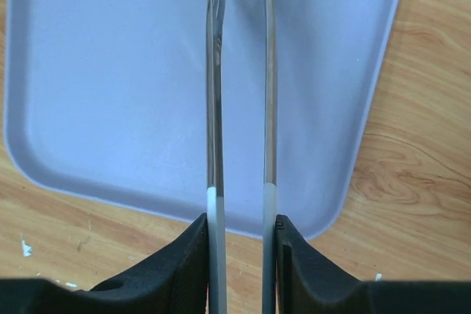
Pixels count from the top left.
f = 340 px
Q: How far do I shift left or right to line up with the lilac tray at (105,73)? Give it in cm.
A: left by 9.1 cm
Q: Would a 20 cm advance of the TCP along its approach vector fall short of the lilac tray at (105,73)? Answer yes or no.
A: no
